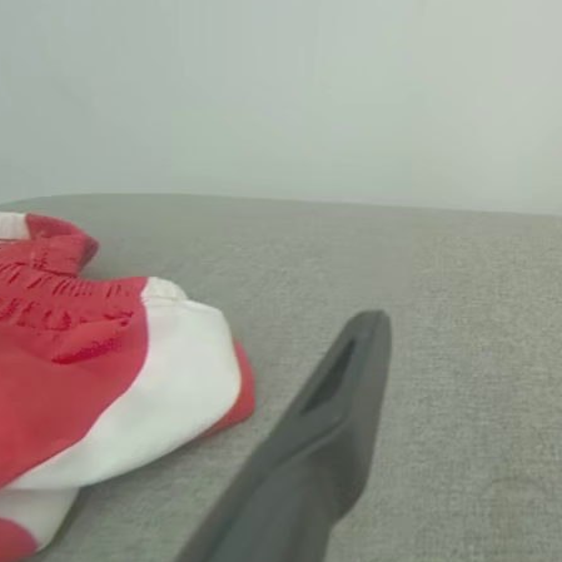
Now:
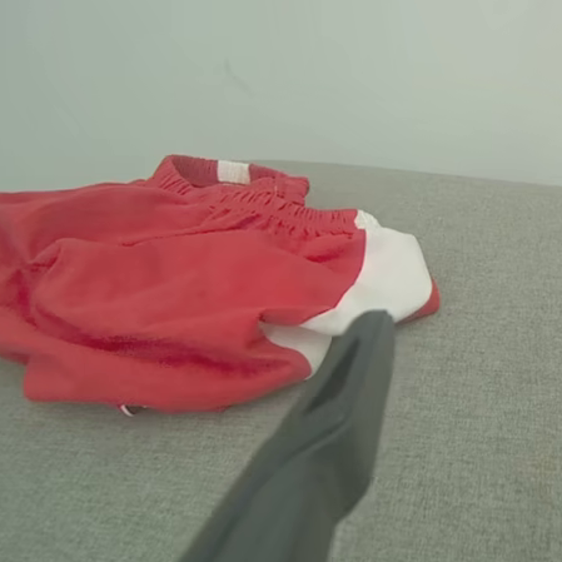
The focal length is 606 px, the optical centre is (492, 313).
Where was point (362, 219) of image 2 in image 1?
[154, 290]
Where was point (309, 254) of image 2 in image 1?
[62, 354]
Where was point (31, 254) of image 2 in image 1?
out of view
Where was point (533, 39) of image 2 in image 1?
[414, 38]
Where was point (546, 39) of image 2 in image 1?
[428, 38]
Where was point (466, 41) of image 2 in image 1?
[336, 43]
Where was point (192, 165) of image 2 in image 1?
out of view
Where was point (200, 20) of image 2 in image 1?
[16, 26]
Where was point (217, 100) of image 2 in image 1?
[47, 120]
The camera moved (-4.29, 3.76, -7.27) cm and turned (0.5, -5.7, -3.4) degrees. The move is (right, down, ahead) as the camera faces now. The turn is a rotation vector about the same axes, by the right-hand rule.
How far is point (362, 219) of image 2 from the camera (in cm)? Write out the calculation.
Match in image 1: (154, 290)
Lens distortion: small
With the camera's turn undone = (154, 290) rotated by (-0.5, 5.7, 3.4) degrees = (231, 279)
Shift in x = 231 - 362 = -131 px
Pixels from centre = 231 - 492 = -261 px
Depth = (focal length * move right - pixels from centre * move ahead) / shift = (606 * (-4.29) - (-261) * (-7.27)) / (-131) = (-2599.74 - 1897.47) / (-131) = -4497.21 / (-131) = 34.3 cm
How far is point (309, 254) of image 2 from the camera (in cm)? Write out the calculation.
Match in image 1: (62, 354)
Lens distortion: too large to triangulate
Depth: about 31.0 cm
